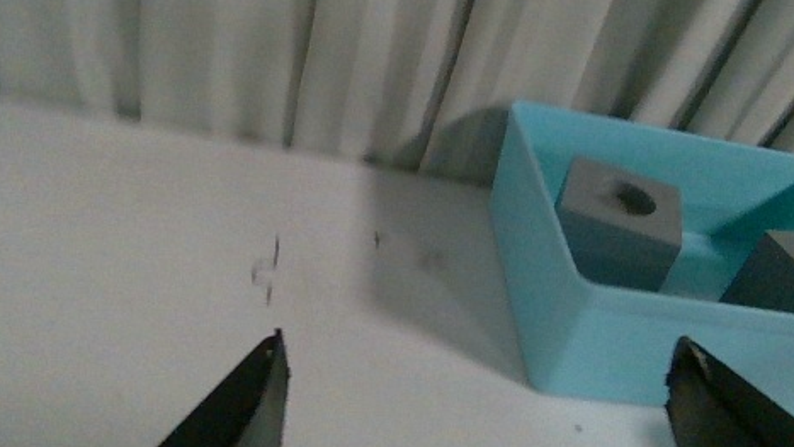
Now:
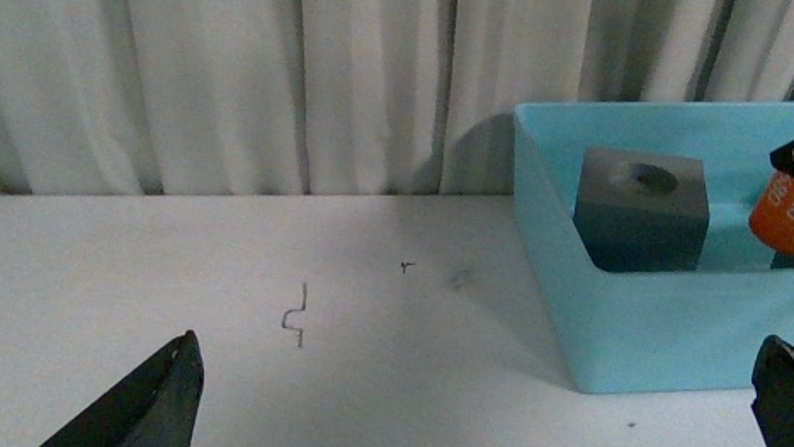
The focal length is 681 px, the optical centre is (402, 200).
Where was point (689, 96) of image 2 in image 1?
[674, 122]
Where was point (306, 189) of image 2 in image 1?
[287, 142]
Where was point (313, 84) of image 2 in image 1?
[318, 41]
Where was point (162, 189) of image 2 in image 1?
[138, 112]
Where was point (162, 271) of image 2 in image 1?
[133, 202]
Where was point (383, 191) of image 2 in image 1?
[363, 158]
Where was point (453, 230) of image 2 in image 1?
[428, 211]
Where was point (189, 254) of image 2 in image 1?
[162, 189]
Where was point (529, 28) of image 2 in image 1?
[542, 29]
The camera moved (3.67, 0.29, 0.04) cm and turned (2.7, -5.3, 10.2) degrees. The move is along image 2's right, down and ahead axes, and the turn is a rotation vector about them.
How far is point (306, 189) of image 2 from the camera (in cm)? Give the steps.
In image 1: (287, 142)
Lens distortion: small
Corrected for the turn = (287, 142) rotated by (-2.7, 5.3, -10.2) degrees = (345, 190)
Disparity in x = 345 − 306 = 39 px
Pixels from centre = 345 − 402 = -57 px
Depth = (focal length × move right − pixels from centre × move ahead) / disparity = (681 × 3.67 − (-57) × 0.04) / 39 = (2499.27 − (-2.28)) / 39 = 2501.55 / 39 = 64.1 cm
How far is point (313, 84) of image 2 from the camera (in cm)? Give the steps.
In image 1: (318, 41)
Lens distortion: small
Corrected for the turn = (318, 41) rotated by (-2.7, 5.3, -10.2) degrees = (358, 87)
Disparity in x = 358 − 313 = 45 px
Pixels from centre = 358 − 402 = -44 px
Depth = (focal length × move right − pixels from centre × move ahead) / disparity = (681 × 3.67 − (-44) × 0.04) / 45 = (2499.27 − (-1.76)) / 45 = 2501.03 / 45 = 55.6 cm
